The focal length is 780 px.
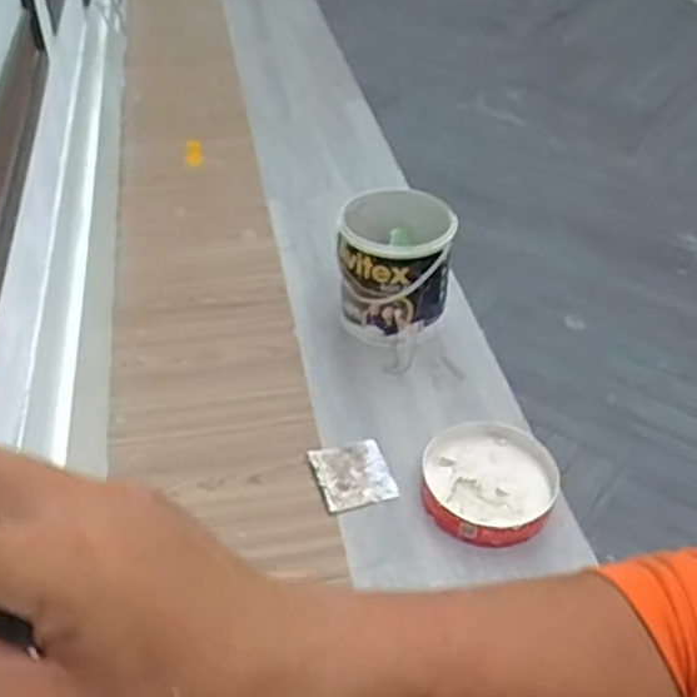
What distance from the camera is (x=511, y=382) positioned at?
1.21m

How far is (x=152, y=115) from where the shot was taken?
1850 mm

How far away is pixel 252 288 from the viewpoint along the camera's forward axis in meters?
1.40

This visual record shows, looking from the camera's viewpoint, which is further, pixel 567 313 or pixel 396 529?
pixel 567 313

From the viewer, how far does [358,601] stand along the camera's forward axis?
0.29 m

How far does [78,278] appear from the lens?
107.4 centimetres

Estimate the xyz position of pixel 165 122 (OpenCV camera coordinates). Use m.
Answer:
(-0.428, -0.530, 1.852)

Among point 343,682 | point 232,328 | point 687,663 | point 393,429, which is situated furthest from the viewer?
point 232,328

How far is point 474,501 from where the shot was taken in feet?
3.29

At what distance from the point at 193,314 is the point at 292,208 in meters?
0.36

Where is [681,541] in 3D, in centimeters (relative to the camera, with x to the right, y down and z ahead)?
(42.4, 24.5, 98.6)

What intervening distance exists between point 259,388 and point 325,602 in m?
0.93

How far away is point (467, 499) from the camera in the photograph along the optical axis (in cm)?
100.5

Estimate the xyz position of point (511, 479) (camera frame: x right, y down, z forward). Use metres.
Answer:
(0.213, 0.172, 1.021)

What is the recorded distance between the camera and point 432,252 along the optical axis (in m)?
1.17

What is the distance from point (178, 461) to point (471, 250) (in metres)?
0.68

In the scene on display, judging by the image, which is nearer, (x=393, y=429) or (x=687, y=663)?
(x=687, y=663)

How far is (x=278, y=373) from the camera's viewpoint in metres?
1.23

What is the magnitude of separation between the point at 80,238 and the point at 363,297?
426 mm

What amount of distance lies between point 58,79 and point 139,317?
388mm

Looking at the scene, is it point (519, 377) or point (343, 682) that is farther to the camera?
point (519, 377)

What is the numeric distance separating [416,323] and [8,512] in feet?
3.36

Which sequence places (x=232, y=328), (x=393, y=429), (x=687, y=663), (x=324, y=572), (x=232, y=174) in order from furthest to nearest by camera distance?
(x=232, y=174), (x=232, y=328), (x=393, y=429), (x=324, y=572), (x=687, y=663)
